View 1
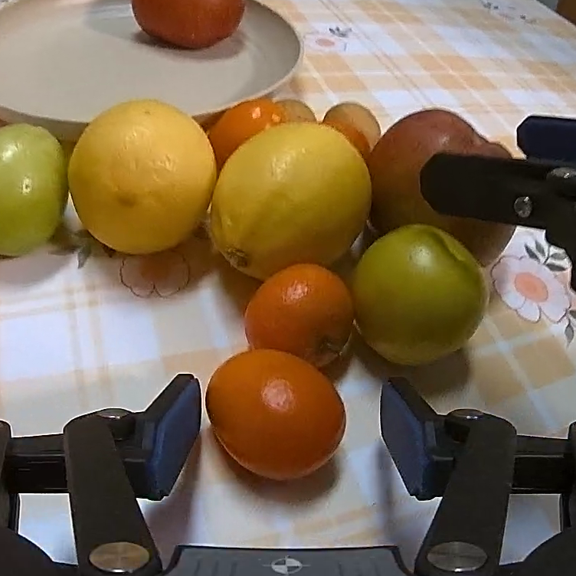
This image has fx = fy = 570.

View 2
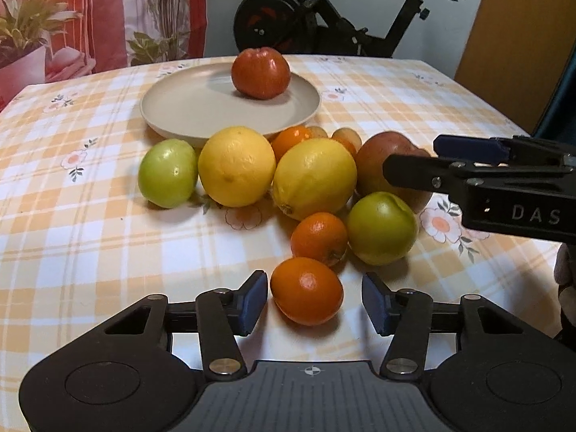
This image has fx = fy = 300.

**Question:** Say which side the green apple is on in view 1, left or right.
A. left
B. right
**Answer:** B

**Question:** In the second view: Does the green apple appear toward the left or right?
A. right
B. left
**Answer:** A

